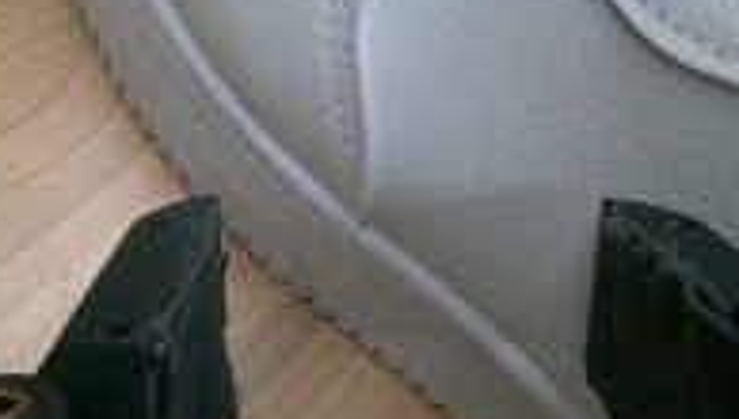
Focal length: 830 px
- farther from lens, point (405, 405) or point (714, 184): point (405, 405)
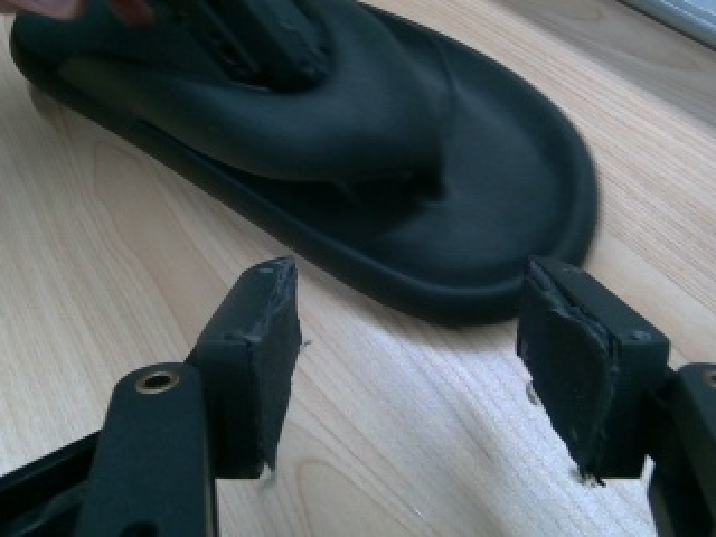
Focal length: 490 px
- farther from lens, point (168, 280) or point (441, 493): point (168, 280)
